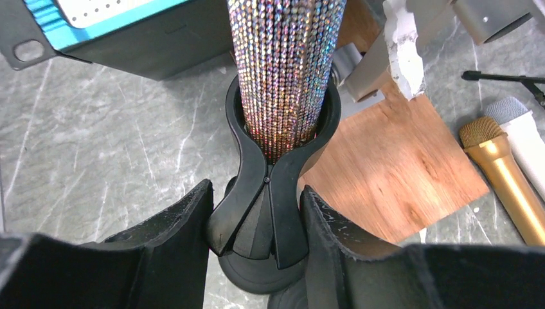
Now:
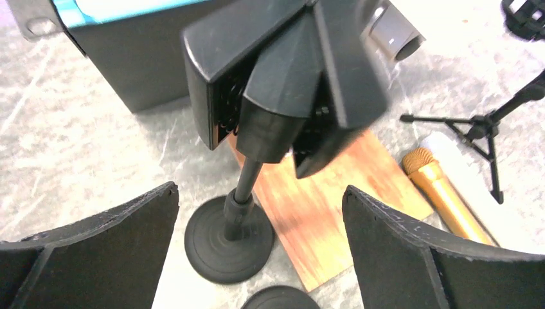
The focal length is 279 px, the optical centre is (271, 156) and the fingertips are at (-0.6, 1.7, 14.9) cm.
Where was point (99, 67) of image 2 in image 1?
[111, 66]
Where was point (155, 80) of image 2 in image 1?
[177, 57]
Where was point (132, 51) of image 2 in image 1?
[144, 46]
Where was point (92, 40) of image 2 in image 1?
[93, 51]
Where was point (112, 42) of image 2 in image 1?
[117, 46]
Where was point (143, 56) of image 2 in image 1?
[159, 46]
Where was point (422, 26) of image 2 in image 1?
out of view
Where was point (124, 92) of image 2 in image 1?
[145, 72]
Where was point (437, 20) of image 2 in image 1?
out of view
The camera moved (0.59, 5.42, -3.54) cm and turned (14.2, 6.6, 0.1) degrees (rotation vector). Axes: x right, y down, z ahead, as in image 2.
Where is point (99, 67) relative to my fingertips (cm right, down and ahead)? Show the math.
In image 1: (111, 66)
Lens distortion: small
Without the rotation = (111, 66) rotated by (-14.2, -6.6, -0.1) degrees = (74, 135)
Shift in y = 135 - 67 = 68 px
Pixels from centre = 135 - 156 = -21 px
Depth = (focal length * move down - pixels from centre * move ahead) / shift = (279 * 5.42 - (-21) * (-3.54)) / 68 = (1512.18 - 74.34) / 68 = 1437.84 / 68 = 21.1 cm
Right of the camera ~ -13.2 cm
Down from the camera ~ -6.8 cm
Offset = (right, down, depth) - fingertips = (-13.2, -6.8, 21.1) - (-0.6, 1.7, 14.9) = (-12.6, -8.5, 6.2) cm
Is that point where the fingertips would close? no
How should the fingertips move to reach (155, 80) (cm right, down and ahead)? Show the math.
In image 1: (177, 57)
Lens distortion: small
Without the rotation = (177, 57) rotated by (-14.2, -6.6, -0.1) degrees = (146, 127)
Shift in y = 127 - 80 = 47 px
Pixels from centre = 127 - 156 = -29 px
Depth = (focal length * move down - pixels from centre * move ahead) / shift = (279 * 5.42 - (-29) * (-3.54)) / 47 = (1512.18 - 102.66) / 47 = 1409.52 / 47 = 30.0 cm
Right of the camera = (x - centre x) * depth / focal length = (155 - 271) * 30.0 / 279 = -12.5 cm
Down from the camera = (y - centre y) * depth / focal length = (80 - 156) * 30.0 / 279 = -8.2 cm
Offset = (right, down, depth) - fingertips = (-12.5, -8.2, 30.0) - (-0.6, 1.7, 14.9) = (-11.9, -9.9, 15.1) cm
Is that point where the fingertips would close? no
